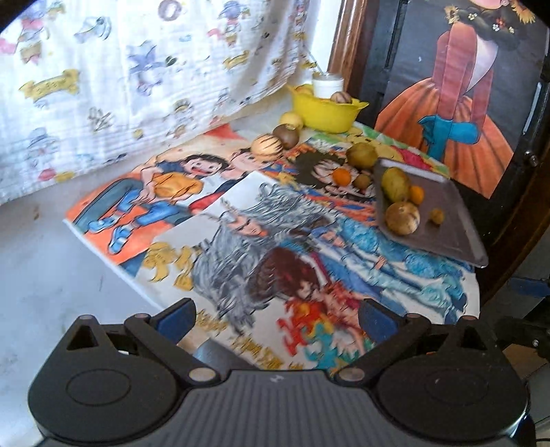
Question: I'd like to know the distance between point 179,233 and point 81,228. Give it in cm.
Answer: 13.2 centimeters

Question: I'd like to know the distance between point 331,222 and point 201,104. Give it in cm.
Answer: 27.2 centimeters

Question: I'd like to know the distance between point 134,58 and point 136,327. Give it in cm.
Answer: 29.9 centimeters

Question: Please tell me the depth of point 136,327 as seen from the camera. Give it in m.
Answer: 0.081 meters

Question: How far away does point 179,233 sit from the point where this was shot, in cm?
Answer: 25.7 centimeters

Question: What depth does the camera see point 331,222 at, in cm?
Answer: 32.7 centimeters

